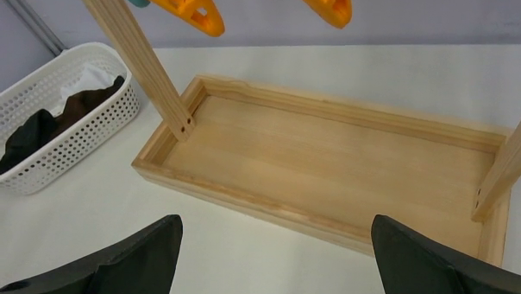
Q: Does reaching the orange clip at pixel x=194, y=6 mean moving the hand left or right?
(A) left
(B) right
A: (A)
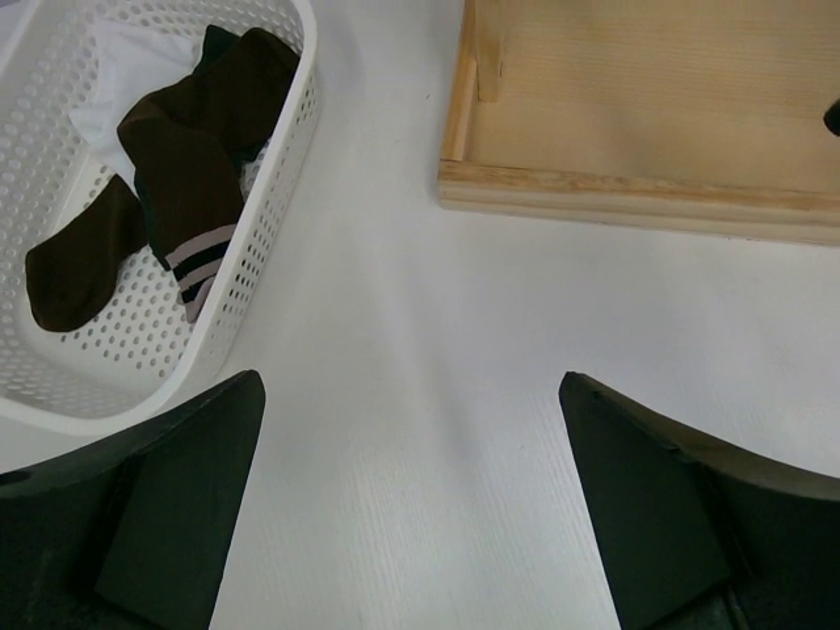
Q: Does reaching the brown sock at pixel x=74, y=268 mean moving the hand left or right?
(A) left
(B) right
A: (A)
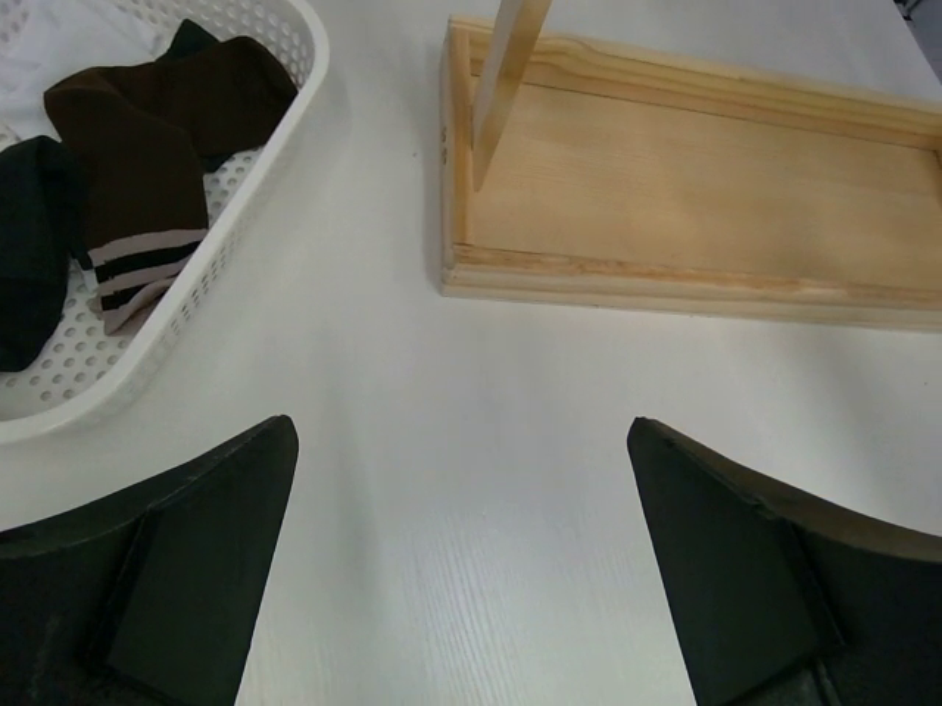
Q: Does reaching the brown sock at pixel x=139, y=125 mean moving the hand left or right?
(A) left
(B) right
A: (A)
